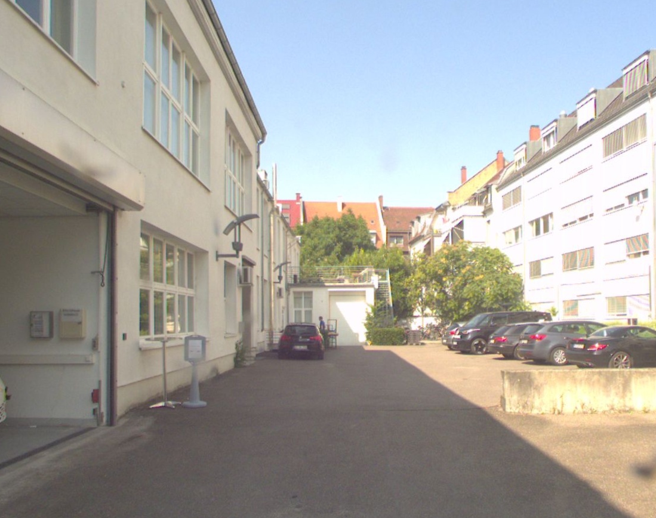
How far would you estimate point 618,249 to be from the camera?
31921 millimetres

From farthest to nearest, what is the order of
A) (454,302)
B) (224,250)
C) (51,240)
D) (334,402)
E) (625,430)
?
1. (454,302)
2. (224,250)
3. (334,402)
4. (51,240)
5. (625,430)

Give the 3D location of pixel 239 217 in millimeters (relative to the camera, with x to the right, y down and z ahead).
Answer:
(-2718, -1237, 18331)

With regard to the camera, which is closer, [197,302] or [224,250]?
[197,302]

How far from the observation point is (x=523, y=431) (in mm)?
7345

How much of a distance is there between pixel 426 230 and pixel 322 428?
59.5 metres

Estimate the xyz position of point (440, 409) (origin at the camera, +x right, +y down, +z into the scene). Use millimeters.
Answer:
(1806, 2354, 8946)

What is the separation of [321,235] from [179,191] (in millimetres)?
56656

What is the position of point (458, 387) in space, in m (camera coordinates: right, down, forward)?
(2.98, 2.86, 12.80)

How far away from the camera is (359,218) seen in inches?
2888

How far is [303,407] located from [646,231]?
26.4 m

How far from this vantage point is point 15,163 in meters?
6.38

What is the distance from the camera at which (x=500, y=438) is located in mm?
7030

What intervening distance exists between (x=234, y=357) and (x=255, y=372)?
192cm

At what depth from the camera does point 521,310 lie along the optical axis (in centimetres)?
4068

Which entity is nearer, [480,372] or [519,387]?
[519,387]

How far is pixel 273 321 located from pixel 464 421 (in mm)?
21620

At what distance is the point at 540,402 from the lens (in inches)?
342

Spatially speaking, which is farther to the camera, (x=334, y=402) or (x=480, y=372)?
(x=480, y=372)

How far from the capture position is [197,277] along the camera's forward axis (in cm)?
1453

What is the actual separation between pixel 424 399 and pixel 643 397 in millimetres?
3543

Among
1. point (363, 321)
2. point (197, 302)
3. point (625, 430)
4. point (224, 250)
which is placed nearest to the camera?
point (625, 430)

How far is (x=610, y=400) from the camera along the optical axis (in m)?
8.64
